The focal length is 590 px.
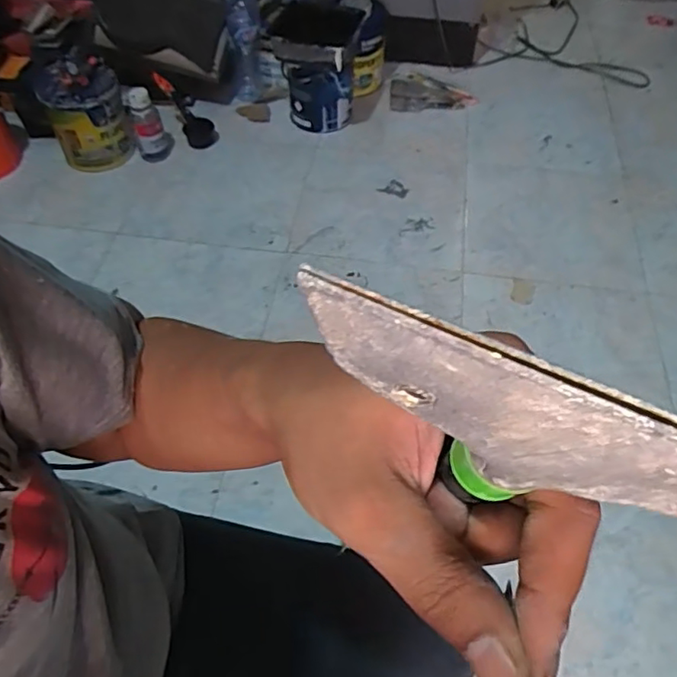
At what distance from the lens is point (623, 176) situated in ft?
4.819

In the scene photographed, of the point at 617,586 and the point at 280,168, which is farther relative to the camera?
the point at 280,168

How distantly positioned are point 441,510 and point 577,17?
231.9 centimetres

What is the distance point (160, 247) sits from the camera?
1.325 m

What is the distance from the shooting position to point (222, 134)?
1.550 m

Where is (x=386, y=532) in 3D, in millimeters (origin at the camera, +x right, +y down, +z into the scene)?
(14, 58, 177)

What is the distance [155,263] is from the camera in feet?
4.315

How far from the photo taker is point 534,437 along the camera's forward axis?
112 millimetres

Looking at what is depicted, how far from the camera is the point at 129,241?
4.287 feet

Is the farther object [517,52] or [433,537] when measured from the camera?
[517,52]

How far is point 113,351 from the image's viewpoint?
1.111 ft

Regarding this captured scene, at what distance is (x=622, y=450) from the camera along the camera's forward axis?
0.348ft

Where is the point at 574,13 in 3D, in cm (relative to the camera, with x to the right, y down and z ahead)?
(81.0, -111.7, 204.1)

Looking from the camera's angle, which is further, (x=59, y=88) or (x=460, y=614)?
(x=59, y=88)

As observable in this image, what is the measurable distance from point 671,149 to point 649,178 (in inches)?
5.95

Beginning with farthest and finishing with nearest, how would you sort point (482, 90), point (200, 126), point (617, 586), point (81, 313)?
point (482, 90)
point (200, 126)
point (617, 586)
point (81, 313)

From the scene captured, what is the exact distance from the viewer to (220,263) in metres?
1.329

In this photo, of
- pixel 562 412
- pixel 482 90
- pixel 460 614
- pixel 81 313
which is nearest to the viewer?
pixel 562 412

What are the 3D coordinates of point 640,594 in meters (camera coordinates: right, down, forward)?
(0.461, 0.391, 0.908)

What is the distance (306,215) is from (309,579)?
875 mm

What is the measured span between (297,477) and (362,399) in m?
0.038

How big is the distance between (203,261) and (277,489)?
0.580 meters
